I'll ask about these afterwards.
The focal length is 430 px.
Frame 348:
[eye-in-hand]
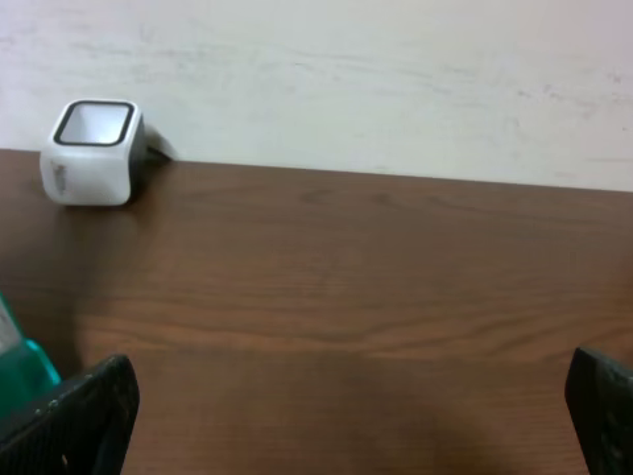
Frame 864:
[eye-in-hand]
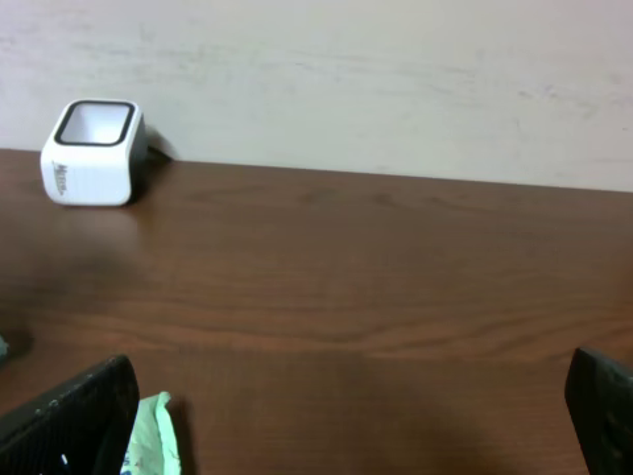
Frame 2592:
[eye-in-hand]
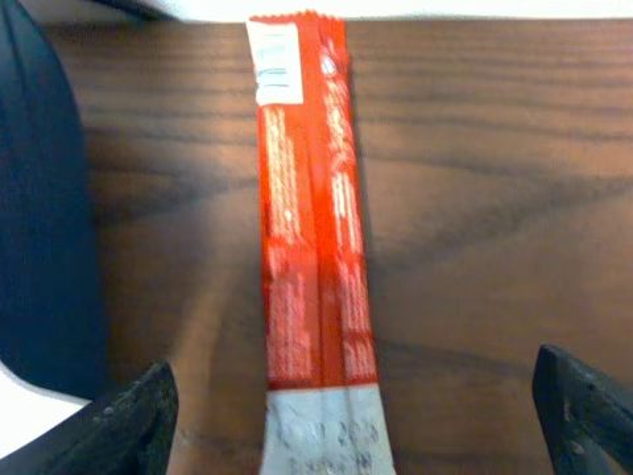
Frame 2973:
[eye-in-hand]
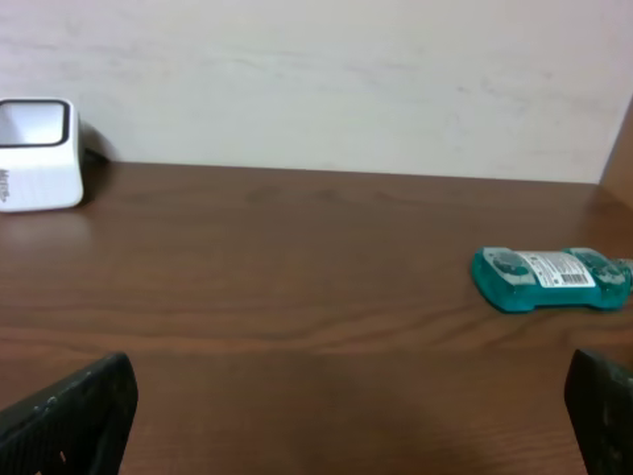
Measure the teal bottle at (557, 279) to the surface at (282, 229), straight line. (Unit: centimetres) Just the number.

28.8

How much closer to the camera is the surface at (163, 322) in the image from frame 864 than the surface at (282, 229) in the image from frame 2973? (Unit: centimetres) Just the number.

14.2

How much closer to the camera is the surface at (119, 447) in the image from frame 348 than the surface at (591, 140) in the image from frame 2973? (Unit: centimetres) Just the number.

55.5

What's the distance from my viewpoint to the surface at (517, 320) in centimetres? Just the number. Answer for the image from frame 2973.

37.8

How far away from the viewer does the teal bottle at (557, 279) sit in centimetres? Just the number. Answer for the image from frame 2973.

38.2

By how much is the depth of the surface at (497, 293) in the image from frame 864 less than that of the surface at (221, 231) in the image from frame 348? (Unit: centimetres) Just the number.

6.8

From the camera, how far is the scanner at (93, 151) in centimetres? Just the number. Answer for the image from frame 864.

47.3

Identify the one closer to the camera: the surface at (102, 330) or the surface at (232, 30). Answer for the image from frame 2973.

surface at (102, 330)

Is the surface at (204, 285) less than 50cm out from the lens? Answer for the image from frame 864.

yep

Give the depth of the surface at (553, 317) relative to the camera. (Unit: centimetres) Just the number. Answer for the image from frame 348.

37.9

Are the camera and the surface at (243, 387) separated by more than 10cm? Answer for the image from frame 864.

yep

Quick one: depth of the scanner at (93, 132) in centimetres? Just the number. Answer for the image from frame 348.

50.3

